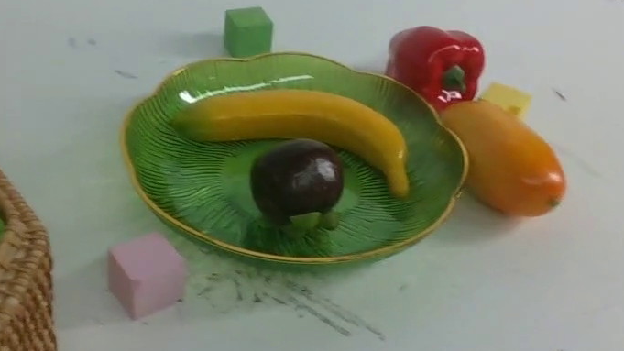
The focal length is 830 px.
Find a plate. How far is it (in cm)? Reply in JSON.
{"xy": [191, 175], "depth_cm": 60.3}
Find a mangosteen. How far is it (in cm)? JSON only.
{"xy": [296, 173], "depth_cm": 53.3}
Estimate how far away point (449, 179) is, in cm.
58.0
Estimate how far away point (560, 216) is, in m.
0.61
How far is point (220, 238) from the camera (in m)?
0.55
